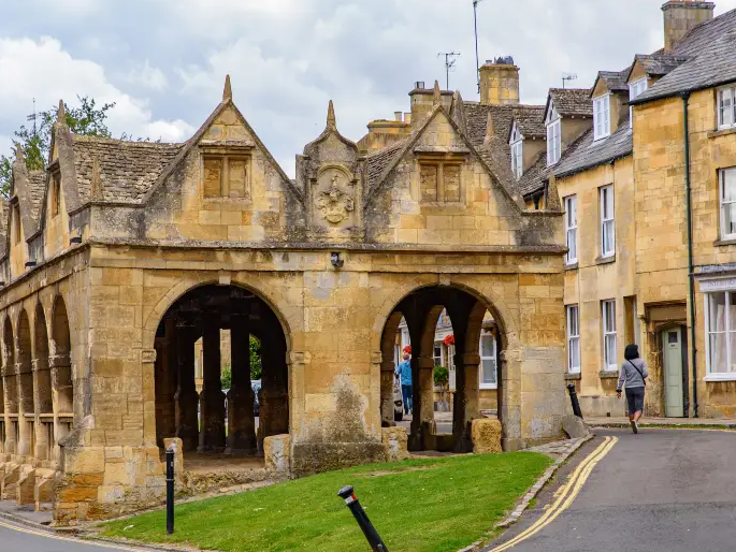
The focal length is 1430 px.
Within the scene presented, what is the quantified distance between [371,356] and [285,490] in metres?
4.31

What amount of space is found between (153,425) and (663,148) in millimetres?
16958

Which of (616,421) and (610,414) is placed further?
(610,414)

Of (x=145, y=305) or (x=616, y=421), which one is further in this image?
(x=616, y=421)

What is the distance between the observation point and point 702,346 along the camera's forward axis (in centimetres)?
3623

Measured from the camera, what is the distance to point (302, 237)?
90.8 ft

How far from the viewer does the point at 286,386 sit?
114ft

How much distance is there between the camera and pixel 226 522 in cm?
2181

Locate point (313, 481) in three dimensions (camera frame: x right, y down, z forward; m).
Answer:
(-0.95, 3.58, 24.86)

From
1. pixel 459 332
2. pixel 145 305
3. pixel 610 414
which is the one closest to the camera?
pixel 145 305

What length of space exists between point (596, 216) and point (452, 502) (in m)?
22.3

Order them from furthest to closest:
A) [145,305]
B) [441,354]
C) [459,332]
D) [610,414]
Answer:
[441,354], [610,414], [459,332], [145,305]

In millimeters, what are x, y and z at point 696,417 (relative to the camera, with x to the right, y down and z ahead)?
(8230, 3538, 36047)

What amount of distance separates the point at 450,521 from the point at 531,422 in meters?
9.97

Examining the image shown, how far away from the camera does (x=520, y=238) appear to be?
28688 mm

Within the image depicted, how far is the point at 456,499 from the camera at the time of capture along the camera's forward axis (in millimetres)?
20263

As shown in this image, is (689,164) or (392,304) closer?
(392,304)

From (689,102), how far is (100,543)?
68.5ft

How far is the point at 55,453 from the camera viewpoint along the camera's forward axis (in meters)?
28.7

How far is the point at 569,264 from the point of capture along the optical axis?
42842mm

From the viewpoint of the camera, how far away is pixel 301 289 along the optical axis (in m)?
27.6

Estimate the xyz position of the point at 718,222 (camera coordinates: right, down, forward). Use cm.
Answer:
(871, -132, 3582)

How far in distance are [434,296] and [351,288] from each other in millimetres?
5356
